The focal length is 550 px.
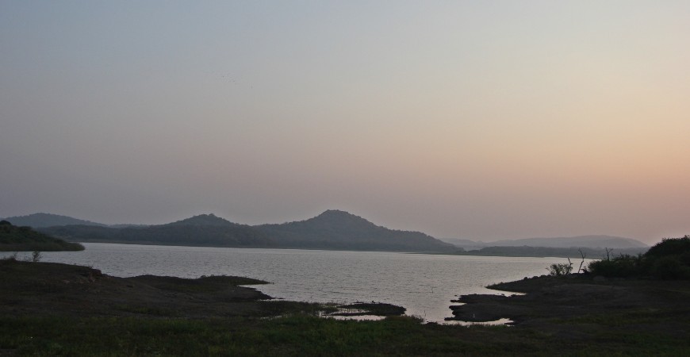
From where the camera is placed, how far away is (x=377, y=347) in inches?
1010

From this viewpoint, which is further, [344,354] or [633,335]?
[633,335]

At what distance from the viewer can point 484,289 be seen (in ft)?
258

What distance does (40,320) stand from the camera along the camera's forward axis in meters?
26.8

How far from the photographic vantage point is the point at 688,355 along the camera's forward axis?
22656mm

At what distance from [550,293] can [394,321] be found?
111 ft

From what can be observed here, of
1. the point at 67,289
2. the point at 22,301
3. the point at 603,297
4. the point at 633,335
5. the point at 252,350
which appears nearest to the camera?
the point at 252,350

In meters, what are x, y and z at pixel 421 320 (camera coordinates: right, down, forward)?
(5.49, 10.16, 39.22)

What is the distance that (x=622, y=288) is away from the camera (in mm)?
56438

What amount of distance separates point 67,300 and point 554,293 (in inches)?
1923

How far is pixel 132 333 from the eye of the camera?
25969 mm

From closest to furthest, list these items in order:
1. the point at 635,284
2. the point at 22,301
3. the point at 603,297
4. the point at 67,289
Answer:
the point at 22,301 < the point at 67,289 < the point at 603,297 < the point at 635,284

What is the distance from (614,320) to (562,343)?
32.0 ft

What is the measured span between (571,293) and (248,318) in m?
37.5

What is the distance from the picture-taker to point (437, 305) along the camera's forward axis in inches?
2202

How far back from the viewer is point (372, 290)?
71312mm

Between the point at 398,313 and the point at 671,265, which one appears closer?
the point at 398,313

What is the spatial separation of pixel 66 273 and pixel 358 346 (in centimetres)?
3480

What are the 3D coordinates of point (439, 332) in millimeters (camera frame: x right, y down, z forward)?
(5284, 8557, 30484)

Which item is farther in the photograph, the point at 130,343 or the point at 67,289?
the point at 67,289

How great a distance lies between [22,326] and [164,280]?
3965cm

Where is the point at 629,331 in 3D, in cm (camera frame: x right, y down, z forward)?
(1580, 849, 3039)

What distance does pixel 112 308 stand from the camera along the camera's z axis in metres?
36.8
